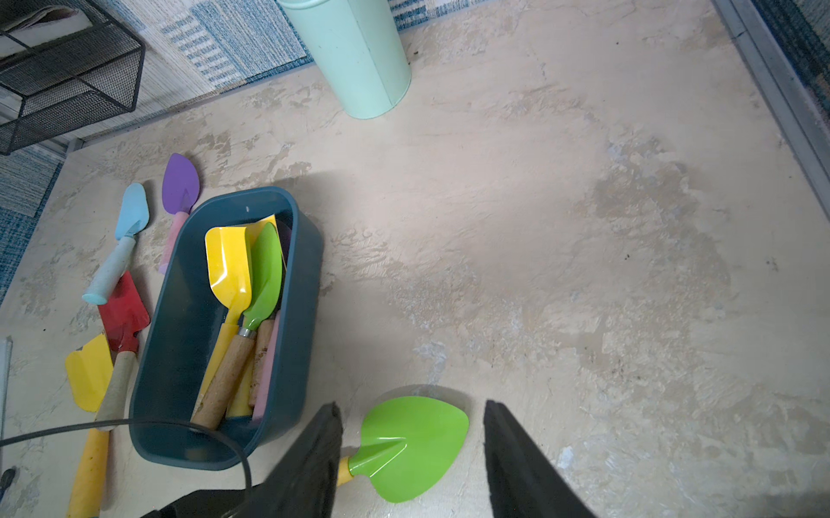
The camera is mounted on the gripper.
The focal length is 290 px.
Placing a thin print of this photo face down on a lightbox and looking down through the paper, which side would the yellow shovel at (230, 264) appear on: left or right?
right

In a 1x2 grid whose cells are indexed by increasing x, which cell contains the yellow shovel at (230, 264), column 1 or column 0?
column 0

